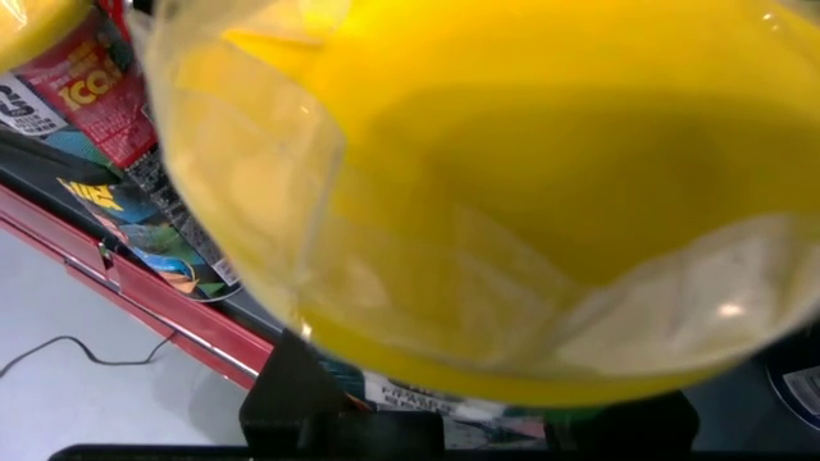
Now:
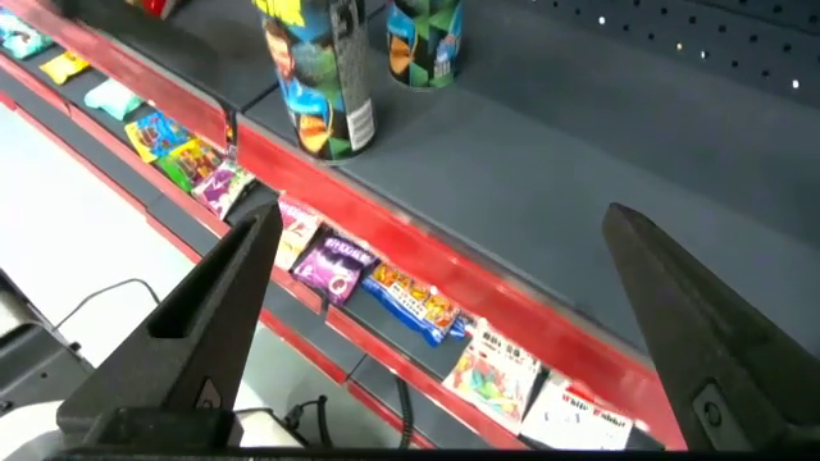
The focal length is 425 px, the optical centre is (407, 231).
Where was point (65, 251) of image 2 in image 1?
out of view
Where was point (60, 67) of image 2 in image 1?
out of view
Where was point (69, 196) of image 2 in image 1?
out of view
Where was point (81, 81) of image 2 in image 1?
out of view
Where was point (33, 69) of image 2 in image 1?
out of view
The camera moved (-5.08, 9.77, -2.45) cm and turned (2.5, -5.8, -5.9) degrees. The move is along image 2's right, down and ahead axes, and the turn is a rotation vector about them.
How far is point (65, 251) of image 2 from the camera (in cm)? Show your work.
Match in image 1: out of view, so can't triangulate
Depth ≈ 138.3 cm
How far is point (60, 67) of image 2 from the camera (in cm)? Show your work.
Match in image 1: out of view, so can't triangulate
Depth ≈ 108.7 cm
